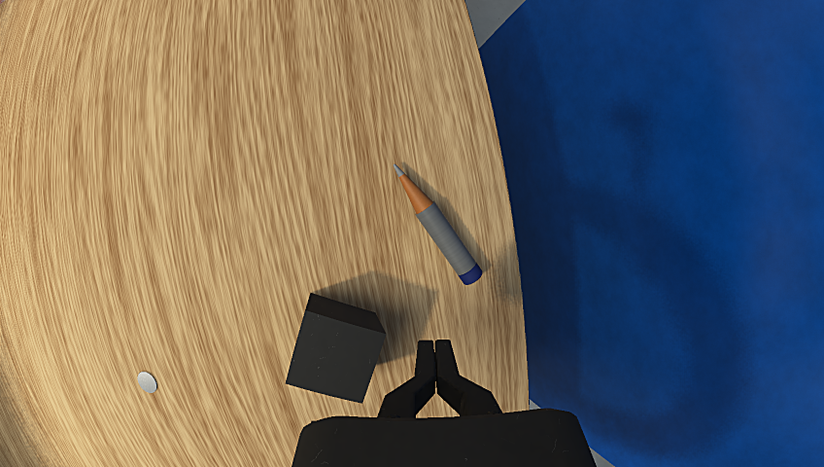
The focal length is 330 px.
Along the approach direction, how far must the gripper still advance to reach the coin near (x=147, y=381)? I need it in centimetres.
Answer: 1.8 centimetres
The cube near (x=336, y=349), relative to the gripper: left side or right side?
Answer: Left
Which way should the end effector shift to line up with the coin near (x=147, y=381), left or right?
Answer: Left
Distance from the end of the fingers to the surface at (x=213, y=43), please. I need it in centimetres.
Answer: 29.6 centimetres
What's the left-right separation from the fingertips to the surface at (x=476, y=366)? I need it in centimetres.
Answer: 4.9 centimetres right
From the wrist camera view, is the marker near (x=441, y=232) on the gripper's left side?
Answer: Nope
